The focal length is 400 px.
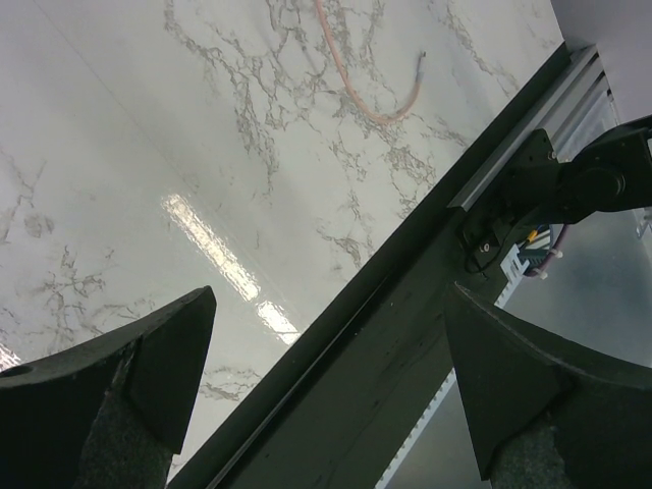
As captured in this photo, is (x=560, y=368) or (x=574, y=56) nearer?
(x=560, y=368)

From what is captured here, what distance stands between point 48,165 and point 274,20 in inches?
7.21

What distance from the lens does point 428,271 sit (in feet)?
1.247

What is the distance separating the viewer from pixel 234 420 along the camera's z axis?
0.281 m

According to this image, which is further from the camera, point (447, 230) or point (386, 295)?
point (447, 230)

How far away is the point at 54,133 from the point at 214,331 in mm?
151

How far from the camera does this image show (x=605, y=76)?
0.586 m

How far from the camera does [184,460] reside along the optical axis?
260 mm

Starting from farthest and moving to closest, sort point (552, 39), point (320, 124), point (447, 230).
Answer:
point (552, 39), point (447, 230), point (320, 124)

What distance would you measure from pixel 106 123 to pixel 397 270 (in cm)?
25.4

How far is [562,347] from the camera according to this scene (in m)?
0.087

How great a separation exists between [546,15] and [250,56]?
0.423 metres

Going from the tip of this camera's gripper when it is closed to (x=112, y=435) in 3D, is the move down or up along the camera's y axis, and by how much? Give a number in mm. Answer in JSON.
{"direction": "down", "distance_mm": 20}

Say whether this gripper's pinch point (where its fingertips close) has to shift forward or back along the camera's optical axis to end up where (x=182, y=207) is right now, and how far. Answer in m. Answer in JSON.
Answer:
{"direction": "forward", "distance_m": 0.109}

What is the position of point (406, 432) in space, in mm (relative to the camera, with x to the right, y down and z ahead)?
(69, 170, 363)

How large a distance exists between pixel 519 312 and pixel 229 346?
349 mm

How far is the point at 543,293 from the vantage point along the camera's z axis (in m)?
0.497

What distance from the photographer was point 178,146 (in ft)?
0.843

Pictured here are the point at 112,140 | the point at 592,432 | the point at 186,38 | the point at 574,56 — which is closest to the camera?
the point at 592,432

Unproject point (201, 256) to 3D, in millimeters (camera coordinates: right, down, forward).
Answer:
(-87, 7, 265)

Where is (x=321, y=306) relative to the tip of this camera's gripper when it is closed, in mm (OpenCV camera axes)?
(-7, 29, 168)

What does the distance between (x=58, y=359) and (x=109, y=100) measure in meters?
0.203

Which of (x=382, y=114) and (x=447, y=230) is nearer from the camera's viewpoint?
(x=382, y=114)

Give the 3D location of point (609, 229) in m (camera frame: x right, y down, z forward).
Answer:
(0.423, -0.025, 0.601)

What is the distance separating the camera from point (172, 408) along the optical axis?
110 millimetres

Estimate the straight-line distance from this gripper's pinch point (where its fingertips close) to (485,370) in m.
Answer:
0.062

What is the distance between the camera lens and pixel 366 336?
0.339 metres
